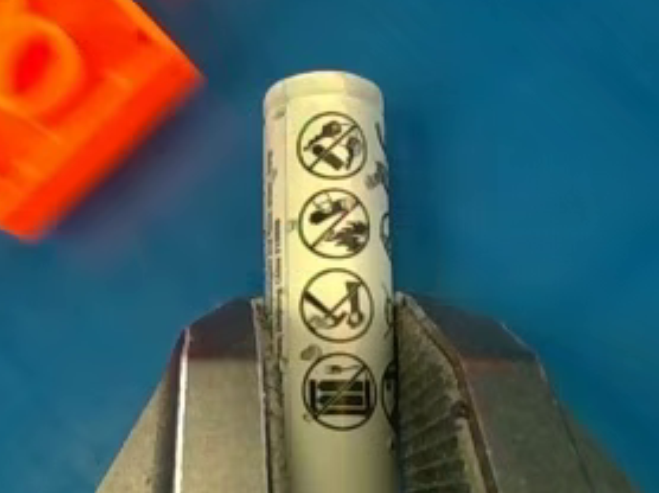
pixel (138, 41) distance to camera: 0.12 m
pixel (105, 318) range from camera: 0.12 m
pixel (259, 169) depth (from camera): 0.12 m
